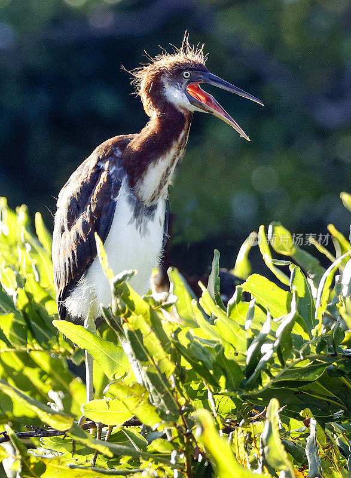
The heron lies at roughly 0.87 meters from the camera.
